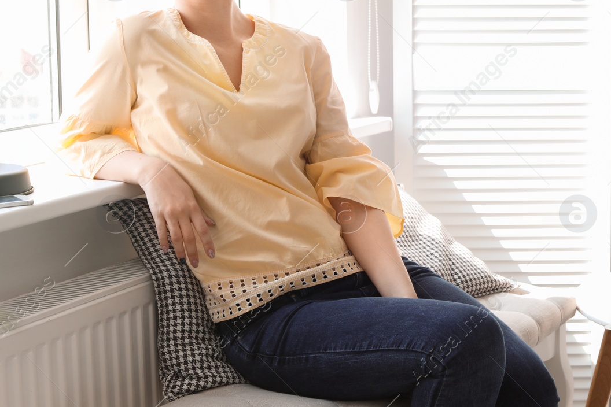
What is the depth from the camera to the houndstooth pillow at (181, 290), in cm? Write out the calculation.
Edge pixels: (143, 198), (202, 390)
True size across the view ≈ 37.9 cm
Size in pixels = sqrt((202 - 143)^2 + (390 - 198)^2) = 201 px
Focal length ≈ 2170 px
Depth = focal length * true size / size in pixels = 2170 * 37.9 / 201 = 409.2 cm
